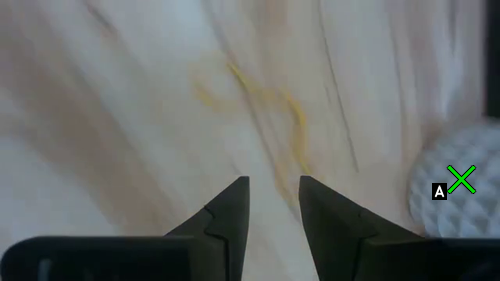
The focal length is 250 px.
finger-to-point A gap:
0.21 m
